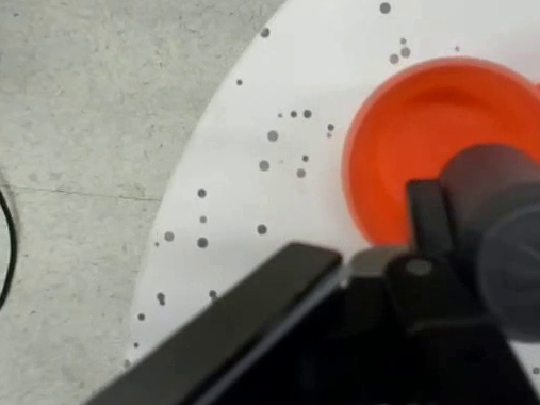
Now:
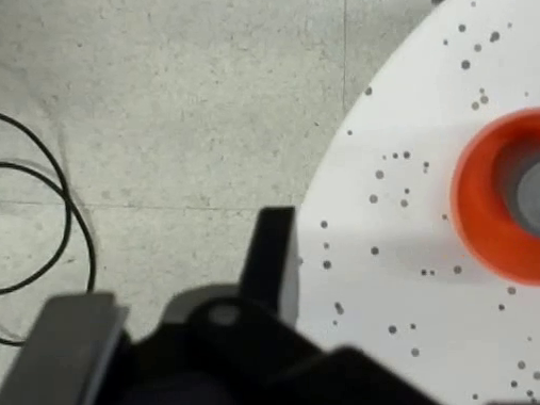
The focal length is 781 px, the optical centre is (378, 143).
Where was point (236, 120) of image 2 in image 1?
[180, 107]
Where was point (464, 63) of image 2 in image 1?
[384, 6]
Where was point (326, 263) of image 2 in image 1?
[201, 241]
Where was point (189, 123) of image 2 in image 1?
[128, 106]
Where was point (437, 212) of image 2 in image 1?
[340, 188]
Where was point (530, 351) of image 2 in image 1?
hidden
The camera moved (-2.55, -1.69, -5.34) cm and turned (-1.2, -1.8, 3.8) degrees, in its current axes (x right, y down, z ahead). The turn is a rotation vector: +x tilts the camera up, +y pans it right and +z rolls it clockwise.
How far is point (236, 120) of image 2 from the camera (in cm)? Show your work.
Match in image 1: (180, 107)
Lens distortion: small
With the camera's turn undone = (180, 107) rotated by (1.2, 1.8, -3.8) degrees = (203, 103)
Disparity in x = 203 - 236 = -33 px
Pixels from centre = 203 - 378 = -175 px
Depth = (focal length · move right - pixels from centre · move ahead) / disparity = (781 · (-2.55) - (-175) · (-5.34)) / (-33) = (-1991.55 - 934.5) / (-33) = -2926.05 / (-33) = 88.7 cm
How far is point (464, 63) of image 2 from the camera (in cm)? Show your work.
Match in image 1: (384, 6)
Lens distortion: small
With the camera's turn undone = (384, 6) rotated by (1.2, 1.8, -3.8) degrees = (399, -12)
Disparity in y = -12 - 63 = -75 px
Pixels from centre = -12 - 143 = -155 px
Depth = (focal length · move down - pixels from centre · move ahead) / disparity = (781 · (-1.69) - (-155) · (-5.34)) / (-75) = (-1319.89 - 827.7) / (-75) = -2147.59 / (-75) = 28.6 cm
